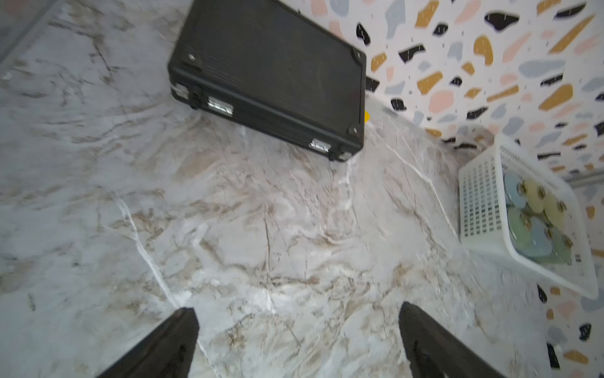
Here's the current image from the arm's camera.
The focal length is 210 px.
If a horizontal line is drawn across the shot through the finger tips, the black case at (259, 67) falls above it.
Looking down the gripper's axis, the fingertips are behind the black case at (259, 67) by 28.6 cm.
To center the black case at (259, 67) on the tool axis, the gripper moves 5.7 cm left and 10.5 cm up.
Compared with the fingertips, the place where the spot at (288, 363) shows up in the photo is lower.
